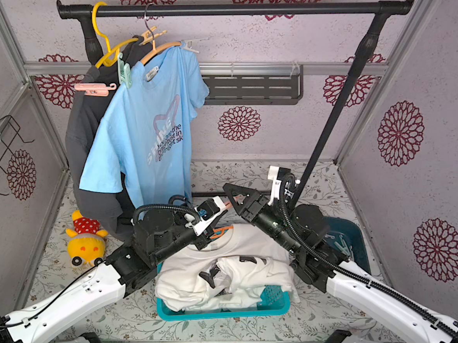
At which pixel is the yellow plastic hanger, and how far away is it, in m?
(112, 56), 0.620 m
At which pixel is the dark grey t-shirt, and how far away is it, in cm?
(85, 114), 56.9 cm
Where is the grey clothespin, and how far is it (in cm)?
(189, 45), 68.8 cm
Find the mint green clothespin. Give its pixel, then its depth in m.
(124, 68), 0.498 m
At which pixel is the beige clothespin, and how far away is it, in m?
(146, 36), 0.693 m
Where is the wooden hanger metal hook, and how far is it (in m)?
(155, 50), 0.587 m
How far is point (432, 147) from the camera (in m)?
0.811
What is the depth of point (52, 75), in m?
0.977
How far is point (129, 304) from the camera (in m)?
0.860
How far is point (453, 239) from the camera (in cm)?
75.1
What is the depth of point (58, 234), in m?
1.015
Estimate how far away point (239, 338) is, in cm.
80.6
